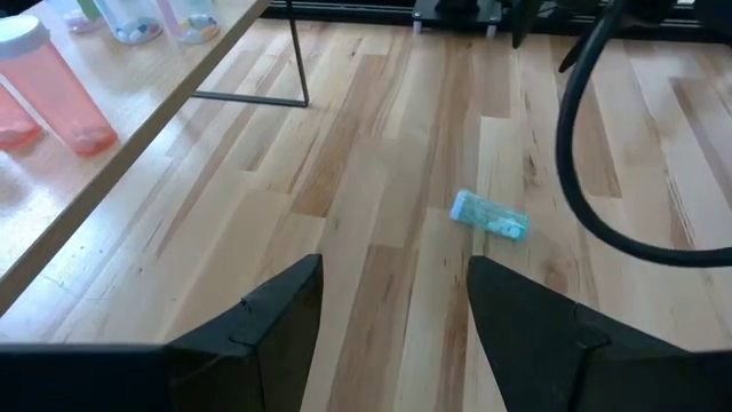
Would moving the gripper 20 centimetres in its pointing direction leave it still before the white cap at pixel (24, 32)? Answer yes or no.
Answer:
No.
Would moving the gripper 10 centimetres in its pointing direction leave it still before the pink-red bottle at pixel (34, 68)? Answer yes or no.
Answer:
No.
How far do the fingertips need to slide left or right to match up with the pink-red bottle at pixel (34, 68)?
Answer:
Left: 15.8 centimetres.
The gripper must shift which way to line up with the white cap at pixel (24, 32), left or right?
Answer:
Left.
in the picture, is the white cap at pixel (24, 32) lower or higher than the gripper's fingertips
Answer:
Higher.
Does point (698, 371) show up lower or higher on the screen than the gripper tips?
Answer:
Lower.
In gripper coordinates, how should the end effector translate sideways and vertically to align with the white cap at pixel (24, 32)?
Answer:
Left: 15.5 centimetres, up: 7.2 centimetres.
